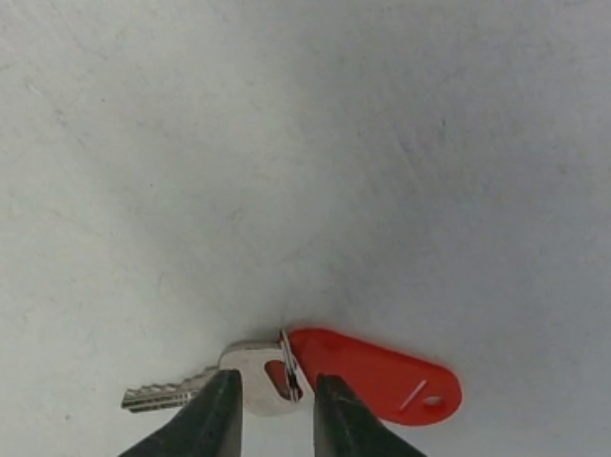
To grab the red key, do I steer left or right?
For the red key, it's right.
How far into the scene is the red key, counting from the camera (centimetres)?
About 16.0 centimeters from the camera.
